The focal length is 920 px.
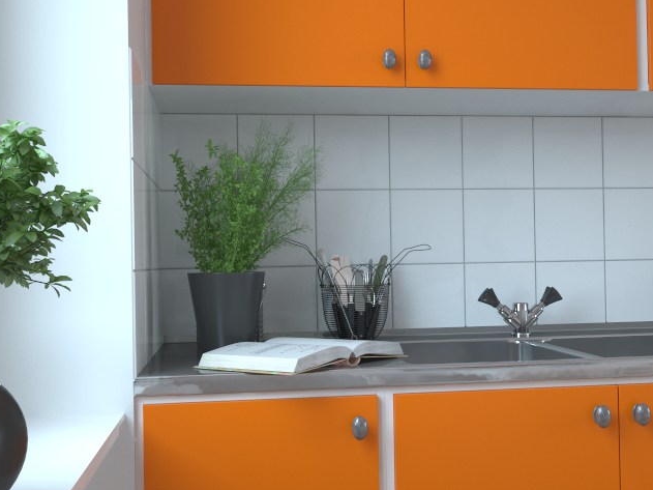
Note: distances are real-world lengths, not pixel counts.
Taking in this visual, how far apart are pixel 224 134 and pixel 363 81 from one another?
47 cm

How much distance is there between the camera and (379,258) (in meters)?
2.27

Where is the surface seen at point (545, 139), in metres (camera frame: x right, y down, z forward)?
(0.56, -0.27, 2.32)

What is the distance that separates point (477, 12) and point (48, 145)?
0.94 meters

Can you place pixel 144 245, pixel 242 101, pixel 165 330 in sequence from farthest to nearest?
pixel 165 330 → pixel 242 101 → pixel 144 245

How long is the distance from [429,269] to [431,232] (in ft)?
0.31

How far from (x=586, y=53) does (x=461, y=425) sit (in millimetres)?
880

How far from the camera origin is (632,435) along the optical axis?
1.63 m

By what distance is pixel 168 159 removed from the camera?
2.22 metres

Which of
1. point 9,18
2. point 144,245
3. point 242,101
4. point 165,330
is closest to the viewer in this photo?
point 9,18

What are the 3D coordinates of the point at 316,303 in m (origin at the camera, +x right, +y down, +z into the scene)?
(-0.02, 0.14, 2.25)

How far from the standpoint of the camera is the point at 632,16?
1976mm

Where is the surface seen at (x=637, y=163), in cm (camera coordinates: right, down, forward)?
(81, -21, 235)

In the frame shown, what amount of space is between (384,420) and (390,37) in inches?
31.8

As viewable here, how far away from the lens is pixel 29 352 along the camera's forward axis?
1.53 meters

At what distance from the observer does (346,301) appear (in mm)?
2074

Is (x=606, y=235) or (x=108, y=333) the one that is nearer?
(x=108, y=333)

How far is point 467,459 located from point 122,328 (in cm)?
63

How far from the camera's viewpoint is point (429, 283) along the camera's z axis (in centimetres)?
228

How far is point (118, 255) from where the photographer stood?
1545 mm

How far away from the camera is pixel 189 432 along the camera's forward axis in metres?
1.55

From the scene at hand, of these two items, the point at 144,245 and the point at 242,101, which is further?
the point at 242,101

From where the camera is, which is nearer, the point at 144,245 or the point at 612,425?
the point at 612,425
